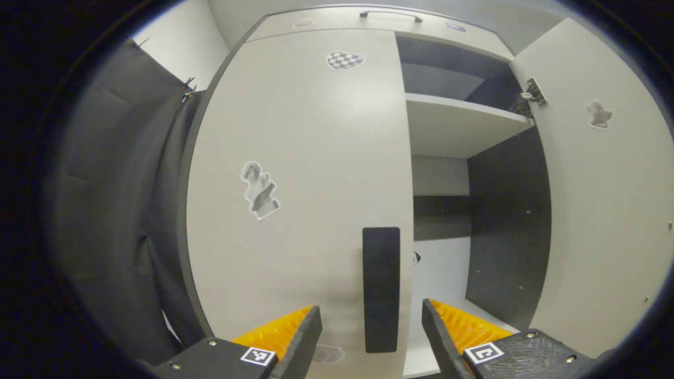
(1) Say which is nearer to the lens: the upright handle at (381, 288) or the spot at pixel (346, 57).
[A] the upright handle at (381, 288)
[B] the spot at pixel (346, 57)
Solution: A
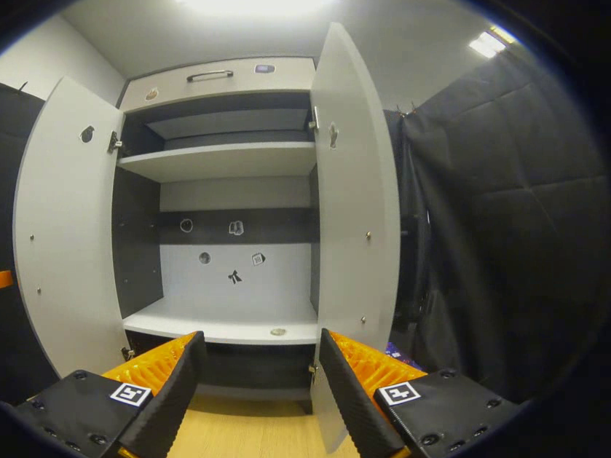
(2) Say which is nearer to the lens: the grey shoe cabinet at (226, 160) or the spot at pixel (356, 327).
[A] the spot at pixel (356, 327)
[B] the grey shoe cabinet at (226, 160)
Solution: A
